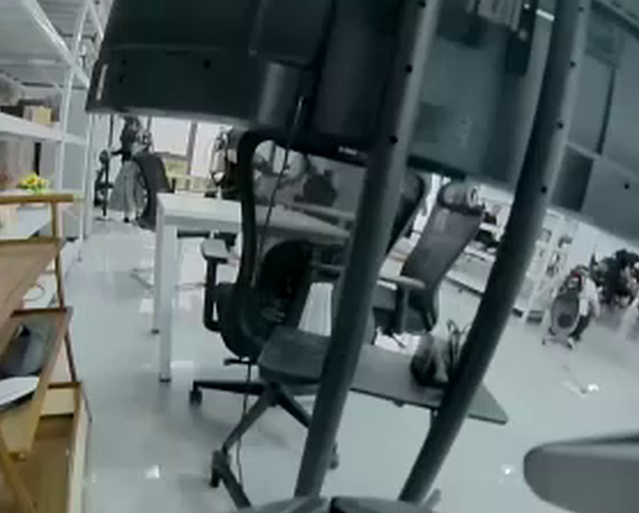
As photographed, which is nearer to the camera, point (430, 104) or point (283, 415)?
point (430, 104)

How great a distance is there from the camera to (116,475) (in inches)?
31.91

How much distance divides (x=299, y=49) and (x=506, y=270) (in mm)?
454

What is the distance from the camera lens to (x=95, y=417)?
1015 millimetres

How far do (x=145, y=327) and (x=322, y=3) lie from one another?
1.694m

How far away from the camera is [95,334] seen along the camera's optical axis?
5.040 ft

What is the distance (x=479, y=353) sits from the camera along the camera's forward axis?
0.472m

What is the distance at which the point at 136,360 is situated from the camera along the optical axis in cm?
140.5

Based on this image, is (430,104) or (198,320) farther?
(198,320)

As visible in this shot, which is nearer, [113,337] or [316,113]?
[316,113]

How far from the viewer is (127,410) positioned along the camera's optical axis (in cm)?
108.9

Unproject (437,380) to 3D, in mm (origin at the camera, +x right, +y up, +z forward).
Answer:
(222, -225, 594)

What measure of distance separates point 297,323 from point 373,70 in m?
0.673

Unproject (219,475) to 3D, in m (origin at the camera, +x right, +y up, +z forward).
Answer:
(-0.304, -0.643, 0.876)

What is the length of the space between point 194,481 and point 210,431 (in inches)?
9.14

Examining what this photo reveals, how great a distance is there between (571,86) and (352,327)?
45.9 cm

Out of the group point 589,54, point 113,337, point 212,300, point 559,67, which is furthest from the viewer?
point 113,337

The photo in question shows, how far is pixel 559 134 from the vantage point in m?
0.418

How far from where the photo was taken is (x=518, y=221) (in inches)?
17.65

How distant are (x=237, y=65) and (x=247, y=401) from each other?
3.814ft

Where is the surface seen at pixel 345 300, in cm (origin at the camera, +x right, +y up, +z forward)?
(3.7, -6.0, 47.7)

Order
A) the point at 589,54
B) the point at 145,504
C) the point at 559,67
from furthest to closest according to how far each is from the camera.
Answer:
the point at 145,504
the point at 589,54
the point at 559,67

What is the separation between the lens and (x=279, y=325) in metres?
0.998
